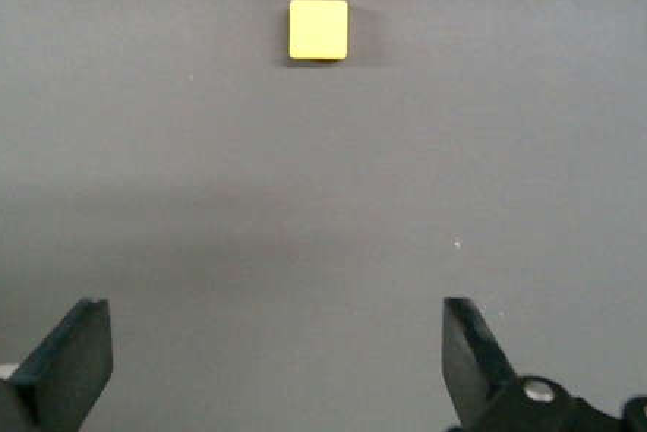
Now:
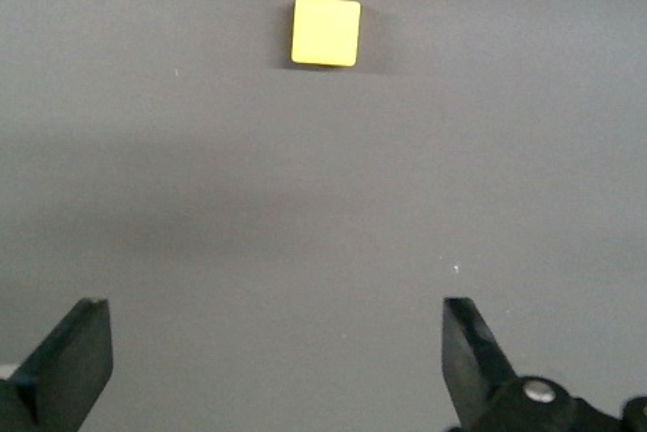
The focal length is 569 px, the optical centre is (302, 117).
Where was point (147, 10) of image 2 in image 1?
[163, 23]
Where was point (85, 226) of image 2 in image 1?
[118, 219]
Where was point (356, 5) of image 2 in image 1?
[344, 3]
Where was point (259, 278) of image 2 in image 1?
[275, 261]
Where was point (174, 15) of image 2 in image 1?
[187, 25]
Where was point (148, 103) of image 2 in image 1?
[168, 105]
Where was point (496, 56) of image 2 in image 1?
[479, 44]
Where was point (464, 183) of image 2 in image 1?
[458, 163]
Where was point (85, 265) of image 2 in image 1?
[119, 256]
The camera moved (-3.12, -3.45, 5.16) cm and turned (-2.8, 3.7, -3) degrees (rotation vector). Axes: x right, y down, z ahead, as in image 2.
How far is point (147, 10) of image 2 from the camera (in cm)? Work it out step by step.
Match in image 1: (163, 23)
Lens distortion: small
Without the rotation = (163, 23) rotated by (2.8, -3.7, 3) degrees = (128, -16)
Parallax in y = -16 - 10 = -26 px
Pixels from centre = -16 - 117 = -133 px
Depth = (focal length * move down - pixels from centre * move ahead) / parallax = (569 * (-3.45) - (-133) * 5.16) / (-26) = (-1963.05 - (-686.28)) / (-26) = -1276.77 / (-26) = 49.1 cm
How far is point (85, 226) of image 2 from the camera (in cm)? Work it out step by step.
Match in image 1: (118, 219)
Lens distortion: small
Without the rotation = (118, 219) rotated by (2.8, -3.7, 3) degrees = (74, 182)
Parallax in y = 182 - 226 = -44 px
Pixels from centre = 182 - 117 = 65 px
Depth = (focal length * move down - pixels from centre * move ahead) / parallax = (569 * (-3.45) - 65 * 5.16) / (-44) = (-1963.05 - 335.4) / (-44) = -2298.45 / (-44) = 52.2 cm
